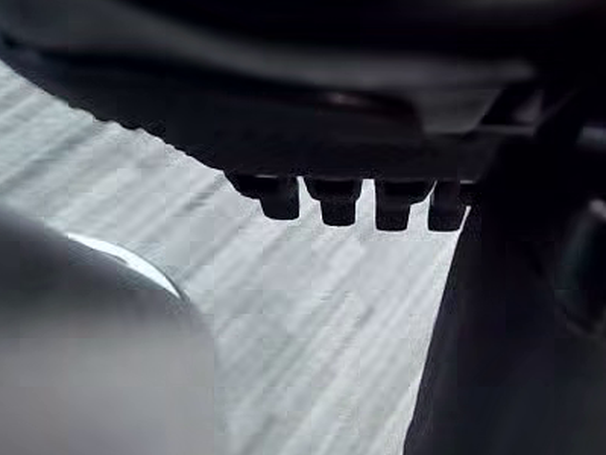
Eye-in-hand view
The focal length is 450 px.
The camera depth at point x=330, y=267 is 67.6 cm.
From the lens, point x=377, y=178 is about 6.2 cm away.
The distance between the lens and point x=339, y=244 is 69.2 cm.
From the viewpoint of this photo, point x=278, y=358 is 60.8 cm away.
In this image, the depth of point x=378, y=379 is roughly 65.8 cm.
Measured in 3D, the distance from point x=377, y=178 to point x=497, y=367 is 2.9 cm.
The camera depth at point x=292, y=308 is 63.5 cm.
